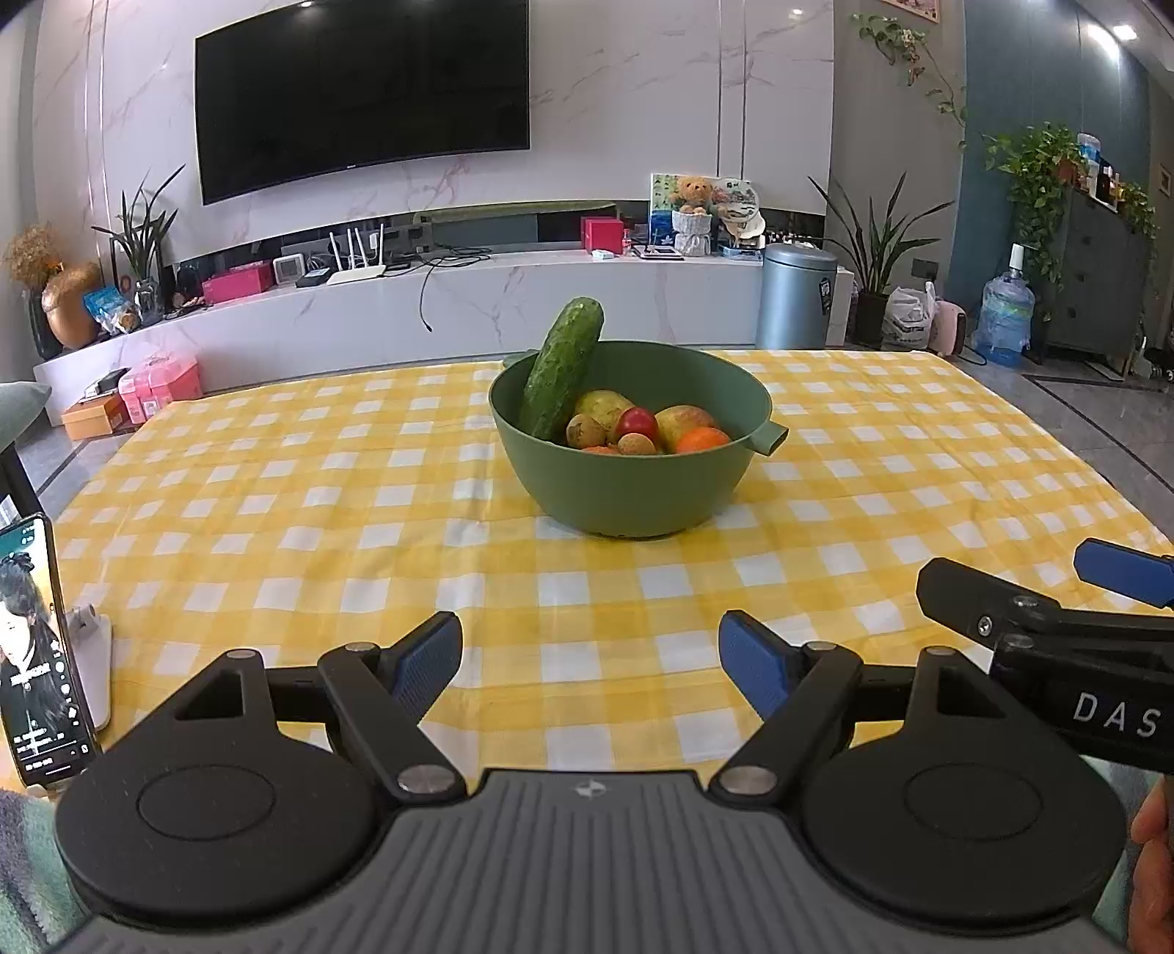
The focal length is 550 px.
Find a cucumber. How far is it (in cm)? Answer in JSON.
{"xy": [563, 366], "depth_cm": 39.7}
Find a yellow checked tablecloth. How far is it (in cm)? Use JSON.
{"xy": [293, 514], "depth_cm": 38.7}
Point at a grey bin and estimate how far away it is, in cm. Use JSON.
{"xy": [795, 296], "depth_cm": 159.6}
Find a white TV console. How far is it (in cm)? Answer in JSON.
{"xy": [439, 309], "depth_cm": 169.2}
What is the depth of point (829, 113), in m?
1.643
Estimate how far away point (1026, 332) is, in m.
1.858
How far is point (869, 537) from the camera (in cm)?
36.2
